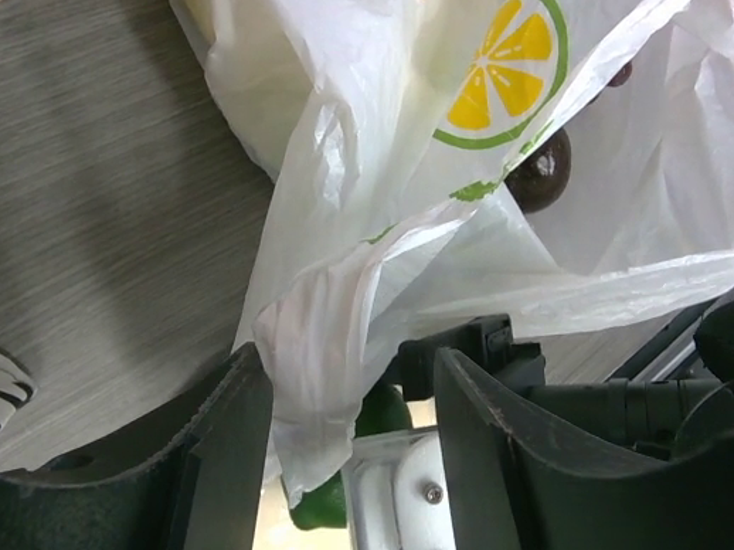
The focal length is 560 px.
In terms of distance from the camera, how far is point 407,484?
0.153 m

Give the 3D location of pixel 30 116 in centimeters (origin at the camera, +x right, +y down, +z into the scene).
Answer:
(-14.7, -6.9, 24.2)

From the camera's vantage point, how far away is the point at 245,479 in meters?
0.111

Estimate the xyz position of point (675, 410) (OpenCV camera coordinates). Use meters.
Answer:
(0.108, 0.047, 0.192)

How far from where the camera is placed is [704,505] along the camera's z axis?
39mm

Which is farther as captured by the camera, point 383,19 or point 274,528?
point 274,528

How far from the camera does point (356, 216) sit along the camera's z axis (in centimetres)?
18.9

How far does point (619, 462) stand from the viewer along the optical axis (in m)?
0.070

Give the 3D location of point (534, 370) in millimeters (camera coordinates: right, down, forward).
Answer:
(74, 42, 245)

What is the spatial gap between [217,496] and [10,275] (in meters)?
0.208

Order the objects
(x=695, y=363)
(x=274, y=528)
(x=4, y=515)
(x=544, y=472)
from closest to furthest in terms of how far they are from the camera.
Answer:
(x=4, y=515), (x=544, y=472), (x=274, y=528), (x=695, y=363)

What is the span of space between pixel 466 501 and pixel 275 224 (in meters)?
0.117

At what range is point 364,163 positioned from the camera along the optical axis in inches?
7.28

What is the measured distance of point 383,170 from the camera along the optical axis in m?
0.195

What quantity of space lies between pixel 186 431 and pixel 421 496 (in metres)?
0.087

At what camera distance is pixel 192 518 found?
0.076 metres

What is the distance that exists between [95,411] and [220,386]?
200mm

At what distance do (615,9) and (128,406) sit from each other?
271mm

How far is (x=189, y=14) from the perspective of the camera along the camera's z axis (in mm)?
255

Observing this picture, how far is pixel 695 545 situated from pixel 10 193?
276mm

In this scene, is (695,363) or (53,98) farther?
(695,363)

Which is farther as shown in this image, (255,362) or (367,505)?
(367,505)

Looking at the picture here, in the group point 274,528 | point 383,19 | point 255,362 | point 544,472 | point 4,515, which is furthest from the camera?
point 274,528
